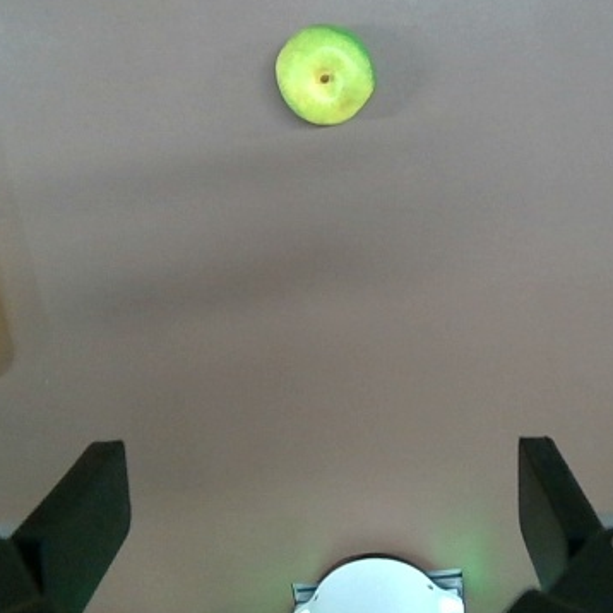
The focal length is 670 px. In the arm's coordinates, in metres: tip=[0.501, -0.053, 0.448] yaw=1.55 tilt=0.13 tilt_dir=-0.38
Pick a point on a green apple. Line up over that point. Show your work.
Green apple: pixel (322, 65)
Spot straight below the gripper: (372, 156)
Offset right in the image: about -0.037 m
Offset up in the image: about 0.083 m
Image right, in the arm's axes = (cos(yaw), sin(yaw)) = (cos(1.55), sin(1.55)) = (0.021, 1.000)
Image up, in the arm's axes = (-sin(yaw), cos(yaw)) = (-1.000, 0.021)
Move = offset right * image right + offset up * image up = -0.037 * (0.021, 1.000) + 0.083 * (-1.000, 0.021) = (-0.084, -0.035) m
Goal = tip + move = (0.501, -0.053) + (-0.084, -0.035) = (0.417, -0.088) m
Length of the move = sqrt((-0.084)^2 + (-0.035)^2) = 0.091 m
Lined up before the move (within 0.02 m)? 0.091 >= 0.02, so no
